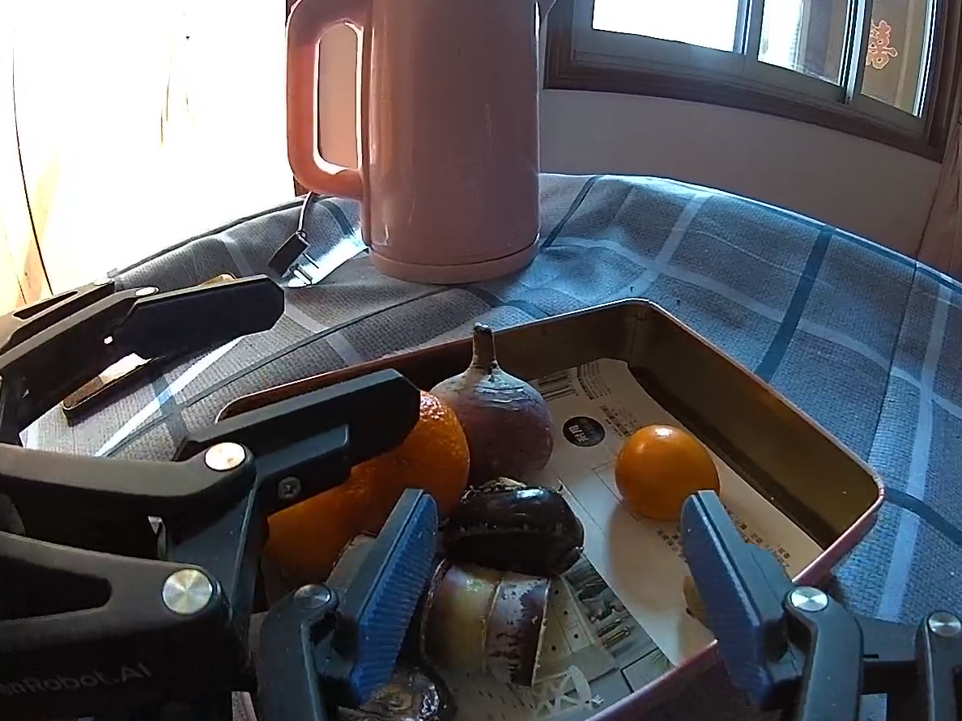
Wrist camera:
Prompt: Estimate how far from the lens the small orange is. I need it in centimetres.
Response: 17.5 centimetres.

Prompt: Range to the dark wrinkled fruit, in centimetres?
Response: 13.3 centimetres.

Prompt: How long does the dark wrinkled fruit measure from end to end, in centimetres?
Response: 4.1 centimetres.

Prompt: Using depth, how far is the dark wrinkled fruit at (515,529) from the small orange at (665,472), in centimetres?
Response: 6.6 centimetres.

